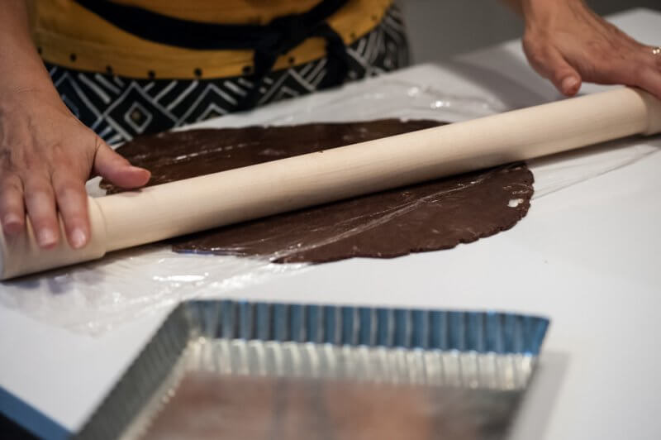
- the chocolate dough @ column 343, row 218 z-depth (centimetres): 106.9
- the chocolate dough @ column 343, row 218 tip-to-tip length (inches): 15.0
